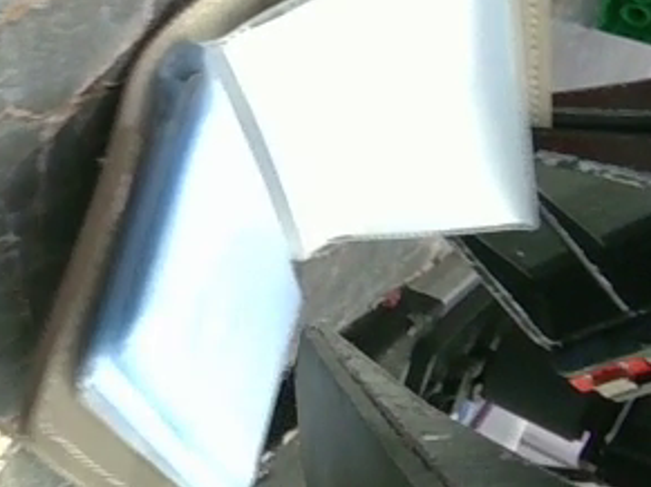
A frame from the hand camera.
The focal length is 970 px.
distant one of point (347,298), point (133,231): point (347,298)
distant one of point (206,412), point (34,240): point (206,412)
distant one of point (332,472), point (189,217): point (189,217)
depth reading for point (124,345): 6.4 in
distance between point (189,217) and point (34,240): 1.1 in
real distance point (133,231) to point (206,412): 1.9 in
